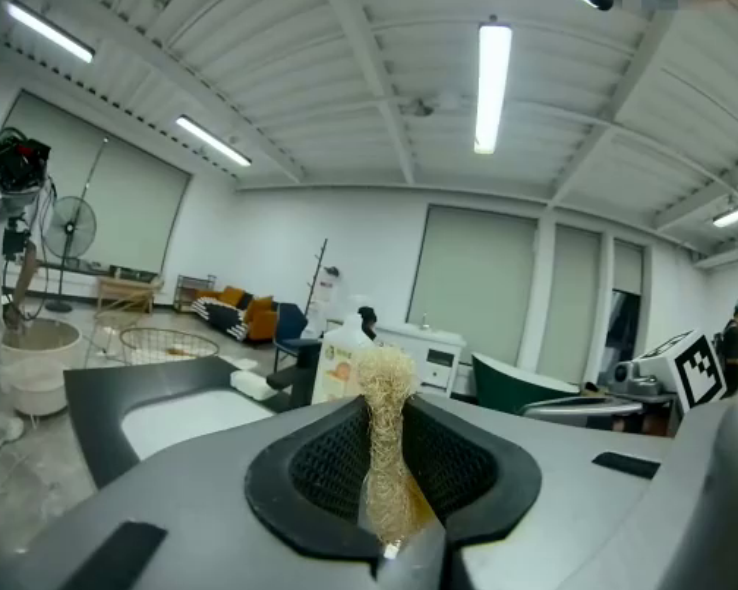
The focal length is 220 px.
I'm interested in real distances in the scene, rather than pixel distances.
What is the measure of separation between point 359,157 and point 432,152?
1.029m

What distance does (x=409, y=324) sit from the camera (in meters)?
2.912

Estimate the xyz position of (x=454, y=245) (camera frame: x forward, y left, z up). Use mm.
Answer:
(2866, -1173, 684)

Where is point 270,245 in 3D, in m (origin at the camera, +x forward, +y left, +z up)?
(3.711, 1.750, 0.867)

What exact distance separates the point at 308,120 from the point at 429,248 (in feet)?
7.428

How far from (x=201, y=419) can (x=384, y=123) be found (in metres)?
2.774

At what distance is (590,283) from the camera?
2.159 meters

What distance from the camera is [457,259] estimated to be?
2838 mm

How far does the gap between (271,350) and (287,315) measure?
1.007 metres

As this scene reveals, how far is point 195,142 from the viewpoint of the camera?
2.723 meters

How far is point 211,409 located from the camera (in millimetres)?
421

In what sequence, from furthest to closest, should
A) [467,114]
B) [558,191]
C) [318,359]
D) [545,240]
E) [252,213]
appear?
1. [252,213]
2. [545,240]
3. [558,191]
4. [467,114]
5. [318,359]

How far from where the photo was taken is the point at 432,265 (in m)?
2.931

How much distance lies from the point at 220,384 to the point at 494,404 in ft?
7.807

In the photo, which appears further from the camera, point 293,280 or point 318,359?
point 293,280

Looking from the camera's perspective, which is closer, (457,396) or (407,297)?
(457,396)

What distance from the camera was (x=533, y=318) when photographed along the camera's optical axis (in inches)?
94.59

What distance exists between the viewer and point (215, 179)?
3672 mm

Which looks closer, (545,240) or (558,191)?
(558,191)

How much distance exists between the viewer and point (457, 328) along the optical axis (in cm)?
276.5

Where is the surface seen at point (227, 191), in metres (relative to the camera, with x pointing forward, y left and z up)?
(3.973, 2.975, 2.135)

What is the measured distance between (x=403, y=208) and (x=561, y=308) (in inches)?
101.75

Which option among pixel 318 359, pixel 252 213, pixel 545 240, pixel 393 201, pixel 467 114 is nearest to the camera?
pixel 318 359
